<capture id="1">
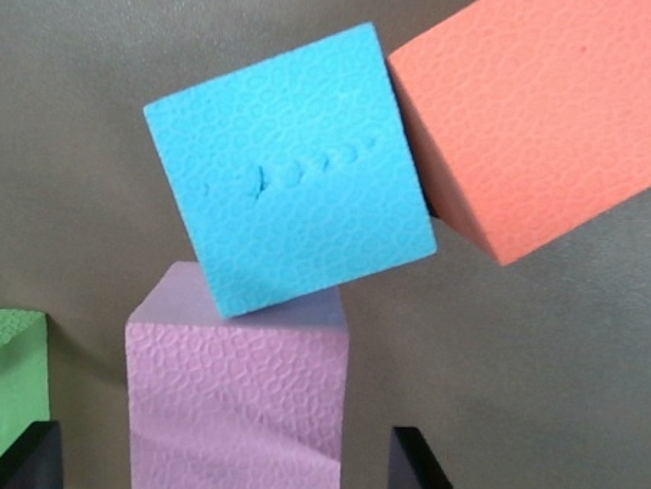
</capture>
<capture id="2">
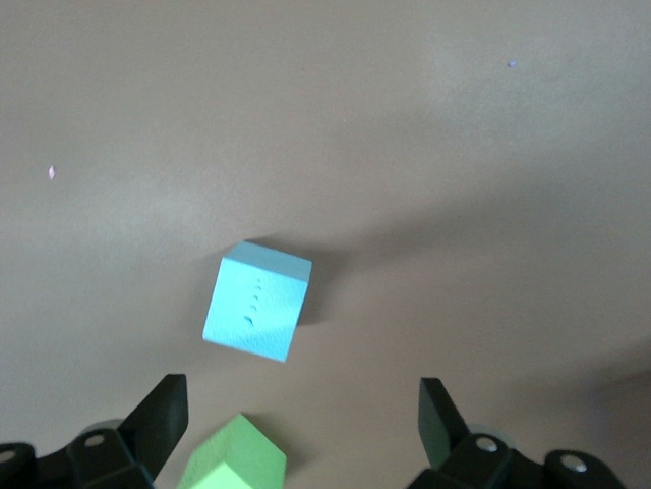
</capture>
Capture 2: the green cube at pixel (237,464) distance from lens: 12 in
